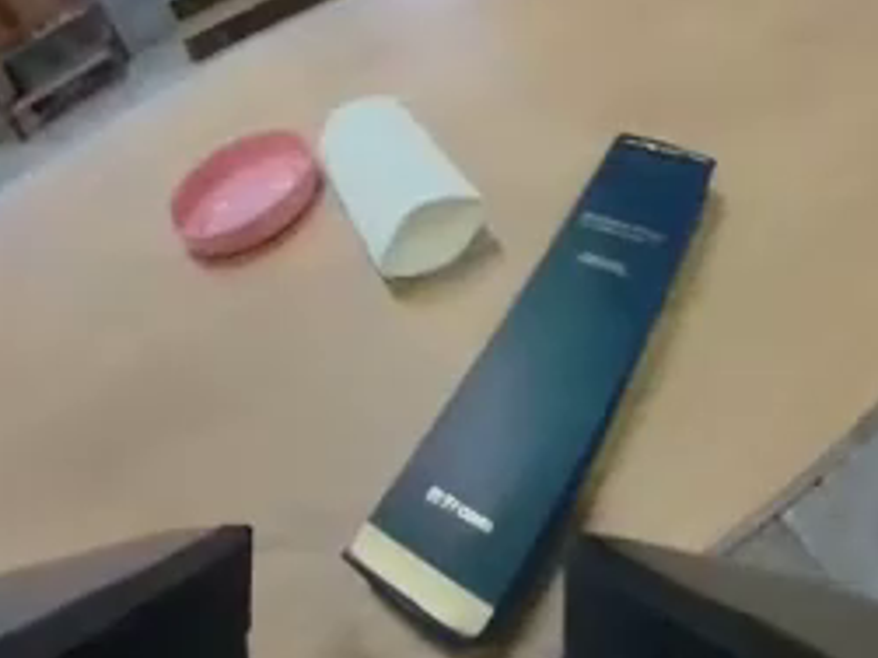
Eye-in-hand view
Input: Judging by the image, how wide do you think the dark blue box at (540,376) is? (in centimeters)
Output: Approx. 4.2cm.
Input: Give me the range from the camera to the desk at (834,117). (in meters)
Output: Approx. 0.200m.
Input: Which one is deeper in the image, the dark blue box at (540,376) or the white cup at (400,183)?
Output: The white cup.
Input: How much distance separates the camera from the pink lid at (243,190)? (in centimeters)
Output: Approx. 28.3cm.
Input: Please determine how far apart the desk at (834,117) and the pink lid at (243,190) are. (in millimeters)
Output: Approx. 300mm.
